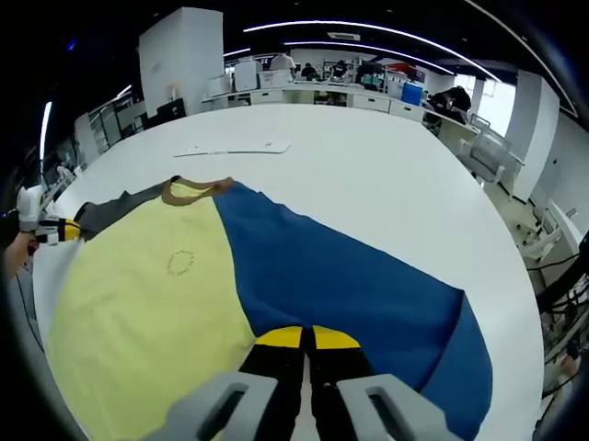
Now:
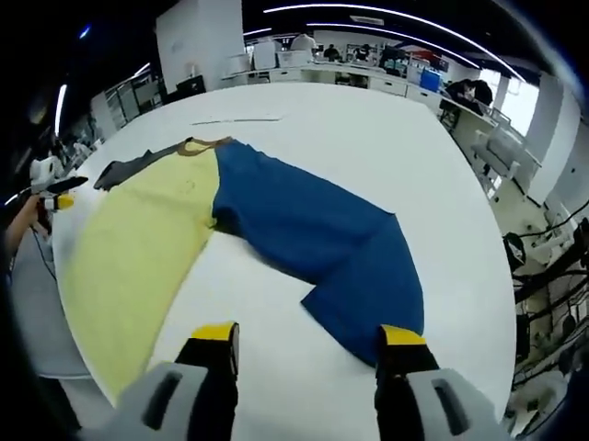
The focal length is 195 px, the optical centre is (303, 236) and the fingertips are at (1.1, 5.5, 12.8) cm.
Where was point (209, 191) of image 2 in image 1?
[221, 275]
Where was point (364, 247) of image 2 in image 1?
[449, 343]
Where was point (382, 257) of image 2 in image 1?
[463, 351]
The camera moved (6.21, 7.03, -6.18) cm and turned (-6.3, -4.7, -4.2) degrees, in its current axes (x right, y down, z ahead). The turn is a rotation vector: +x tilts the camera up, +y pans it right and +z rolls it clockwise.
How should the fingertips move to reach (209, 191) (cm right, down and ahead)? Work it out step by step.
Match in image 1: (221, 275)
Lens distortion: too large to triangulate
Estimated depth ≈ 22.6 cm
Right of the camera ≈ -12.2 cm
Down from the camera ≈ -5.8 cm
Offset = (right, down, depth) - fingertips = (-12.2, -5.8, 22.6) - (1.1, 5.5, 12.8) = (-13.3, -11.3, 9.8) cm
Between the fingers? no
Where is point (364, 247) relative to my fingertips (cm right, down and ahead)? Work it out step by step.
Match in image 1: (449, 343)
Lens distortion: too large to triangulate
Estimated depth ≈ 16.8 cm
Right of the camera ≈ 5.5 cm
Down from the camera ≈ 1.0 cm
Offset = (right, down, depth) - fingertips = (5.5, 1.0, 16.8) - (1.1, 5.5, 12.8) = (4.4, -4.5, 4.0) cm
Between the fingers? no
